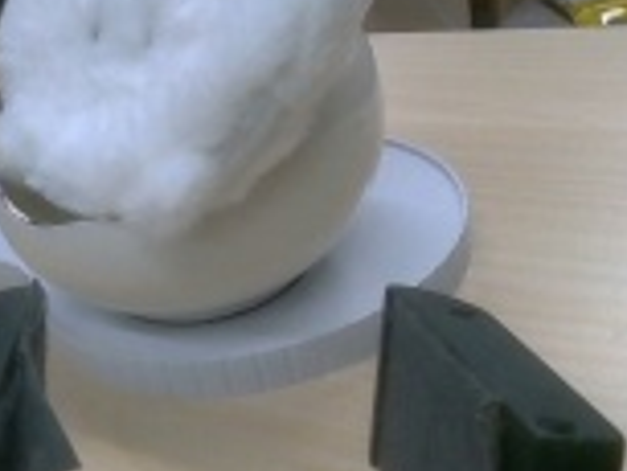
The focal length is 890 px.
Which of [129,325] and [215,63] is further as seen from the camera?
[129,325]

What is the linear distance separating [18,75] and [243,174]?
0.345ft

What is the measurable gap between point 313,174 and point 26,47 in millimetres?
108

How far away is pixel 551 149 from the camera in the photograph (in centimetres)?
39.7

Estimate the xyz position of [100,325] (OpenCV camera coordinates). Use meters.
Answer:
(-0.075, 0.032, 0.307)

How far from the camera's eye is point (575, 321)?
0.969ft

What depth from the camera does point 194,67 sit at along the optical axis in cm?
22.5

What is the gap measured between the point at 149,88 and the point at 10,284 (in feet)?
0.542

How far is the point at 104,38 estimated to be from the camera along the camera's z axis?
26.6cm

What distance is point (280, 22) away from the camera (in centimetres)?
21.2

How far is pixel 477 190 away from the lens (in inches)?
14.85

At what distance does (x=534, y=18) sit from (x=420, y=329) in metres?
2.427

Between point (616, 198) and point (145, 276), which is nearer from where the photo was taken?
point (145, 276)

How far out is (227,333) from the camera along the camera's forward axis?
0.291 meters

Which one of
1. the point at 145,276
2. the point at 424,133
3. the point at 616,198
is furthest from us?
the point at 424,133

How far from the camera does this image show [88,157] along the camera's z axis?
9.72 inches

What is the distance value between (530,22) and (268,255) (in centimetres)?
225.0

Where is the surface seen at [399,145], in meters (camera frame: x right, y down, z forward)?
(0.034, -0.037, 0.392)

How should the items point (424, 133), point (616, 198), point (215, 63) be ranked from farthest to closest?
point (424, 133) > point (616, 198) > point (215, 63)

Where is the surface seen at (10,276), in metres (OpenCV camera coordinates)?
(-0.130, 0.017, 0.366)

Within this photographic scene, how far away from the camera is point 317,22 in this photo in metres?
0.214

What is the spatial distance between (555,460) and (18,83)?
25.2 cm

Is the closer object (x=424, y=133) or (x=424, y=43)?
(x=424, y=133)
